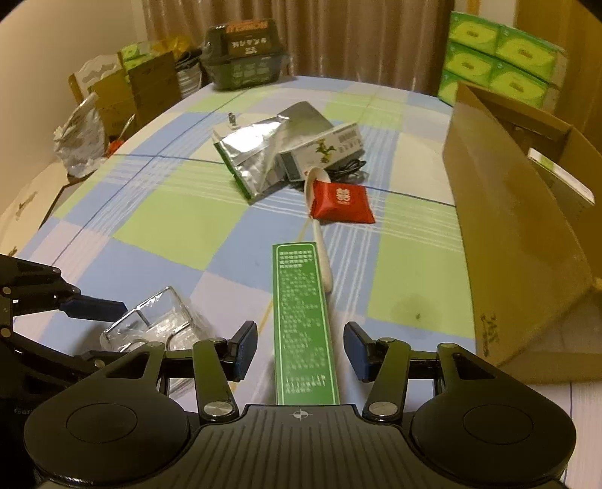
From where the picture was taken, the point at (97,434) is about 39 mm away.
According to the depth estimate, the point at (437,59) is 1031 mm from the camera.
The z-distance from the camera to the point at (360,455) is 44 mm.
